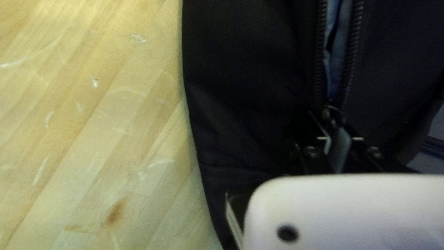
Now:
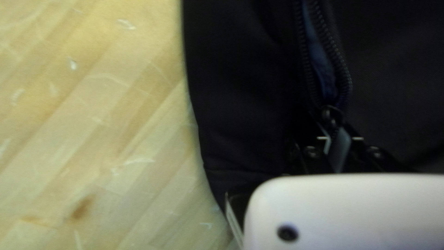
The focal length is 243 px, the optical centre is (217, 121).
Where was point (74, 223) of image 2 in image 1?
[110, 226]
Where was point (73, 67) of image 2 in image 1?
[95, 85]
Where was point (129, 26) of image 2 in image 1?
[140, 40]
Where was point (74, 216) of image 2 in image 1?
[110, 220]
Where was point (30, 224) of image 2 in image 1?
[72, 232]
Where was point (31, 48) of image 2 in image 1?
[57, 73]
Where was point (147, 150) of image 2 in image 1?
[167, 152]
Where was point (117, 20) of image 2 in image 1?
[129, 35]
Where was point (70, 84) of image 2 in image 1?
[94, 101]
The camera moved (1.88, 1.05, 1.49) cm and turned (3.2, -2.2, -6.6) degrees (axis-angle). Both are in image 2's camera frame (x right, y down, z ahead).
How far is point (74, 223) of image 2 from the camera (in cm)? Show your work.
Match in image 1: (110, 226)
Lens distortion: small
Without the rotation = (110, 226) rotated by (-3.2, 2.2, 6.6) degrees = (106, 228)
Disparity in x = 106 − 74 = 32 px
Pixels from centre = 106 − 217 = -111 px
Depth = (focal length × move right − pixels from centre × move ahead) ÷ disparity = (243 × 1.88 − (-111) × 1.49) ÷ 32 = (456.84 − (-165.39)) ÷ 32 = 622.23 ÷ 32 = 19.4 cm
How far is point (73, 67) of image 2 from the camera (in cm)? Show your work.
Match in image 1: (95, 85)
Lens distortion: small
Without the rotation = (95, 85) rotated by (-3.2, 2.2, 6.6) degrees = (111, 86)
Disparity in x = 111 − 73 = 38 px
Pixels from centre = 111 − 217 = -106 px
Depth = (focal length × move right − pixels from centre × move ahead) ÷ disparity = (243 × 1.88 − (-106) × 1.49) ÷ 38 = (456.84 − (-157.94)) ÷ 38 = 614.78 ÷ 38 = 16.2 cm
